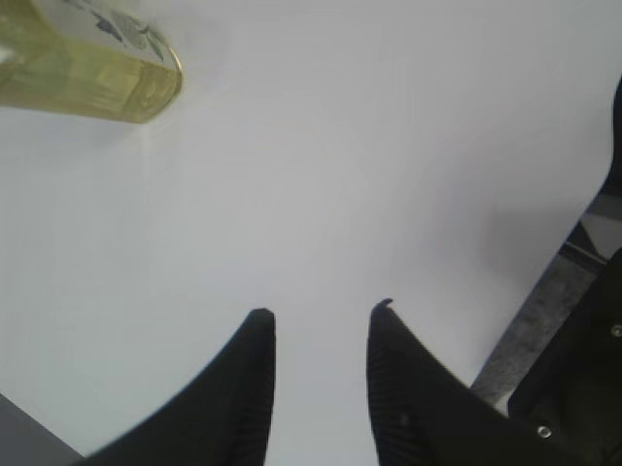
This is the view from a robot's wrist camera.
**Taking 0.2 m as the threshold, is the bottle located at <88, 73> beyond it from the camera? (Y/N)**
Y.

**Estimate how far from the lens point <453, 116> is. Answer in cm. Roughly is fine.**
The camera is 30 cm from point <453, 116>.

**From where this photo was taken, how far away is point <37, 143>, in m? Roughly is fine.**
Roughly 0.39 m.

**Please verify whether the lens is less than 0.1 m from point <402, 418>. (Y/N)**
Y.

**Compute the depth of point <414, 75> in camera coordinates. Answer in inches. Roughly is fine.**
The camera is 12 in from point <414, 75>.

